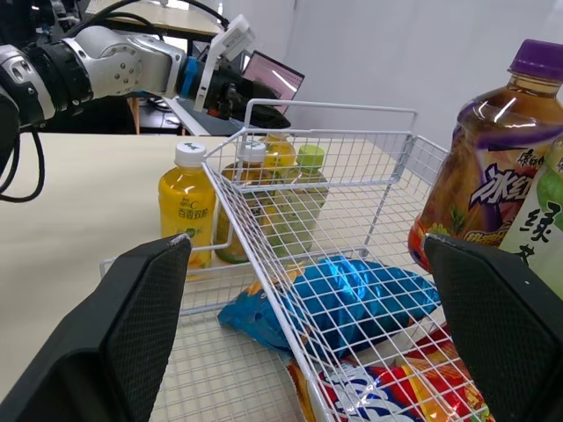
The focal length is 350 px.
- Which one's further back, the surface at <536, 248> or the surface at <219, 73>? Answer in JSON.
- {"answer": "surface at <219, 73>"}
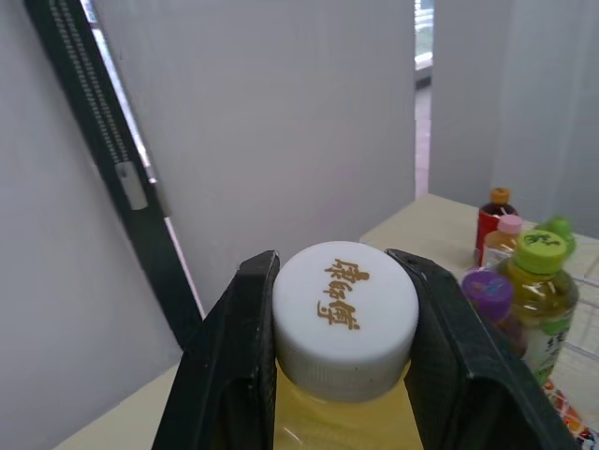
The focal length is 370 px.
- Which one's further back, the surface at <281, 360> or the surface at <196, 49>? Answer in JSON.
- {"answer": "surface at <196, 49>"}
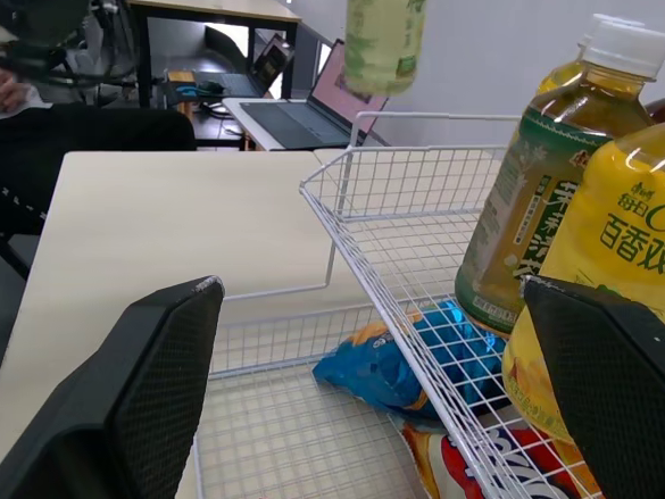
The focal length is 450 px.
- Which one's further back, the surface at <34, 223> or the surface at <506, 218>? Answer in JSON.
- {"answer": "surface at <34, 223>"}
